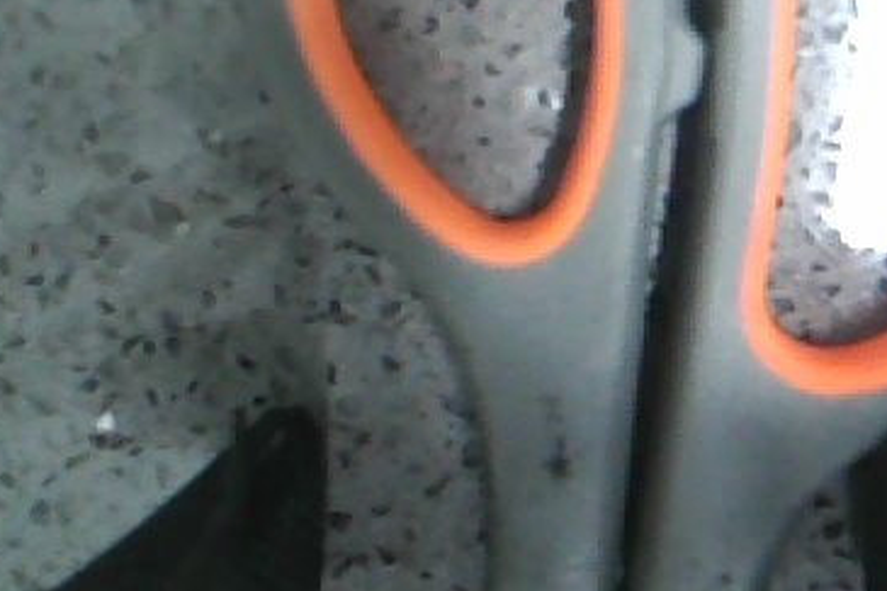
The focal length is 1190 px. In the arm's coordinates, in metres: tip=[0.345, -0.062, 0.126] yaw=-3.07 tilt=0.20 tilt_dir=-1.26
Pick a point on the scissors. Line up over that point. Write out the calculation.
Scissors: pixel (715, 424)
Where the gripper would land: (603, 487)
Error right in the image ≈ 0.010 m
Error up in the image ≈ 0.006 m
Image right, in the arm's axes = (cos(yaw), sin(yaw)) = (cos(-3.07), sin(-3.07)) = (-0.997, -0.072)
Image up, in the arm's axes = (-sin(yaw), cos(yaw)) = (0.072, -0.997)
Move = error right · image right + error up · image up = 0.010 · (-0.997, -0.072) + 0.006 · (0.072, -0.997) = (-0.010, -0.007) m
New position = tip + move = (0.345, -0.062) + (-0.010, -0.007) = (0.335, -0.069) m
Distance to move = √((-0.010)² + (-0.007)²) = 0.012 m
Lined up before moving (within 0.02 m)? 0.012 < 0.02, so yes
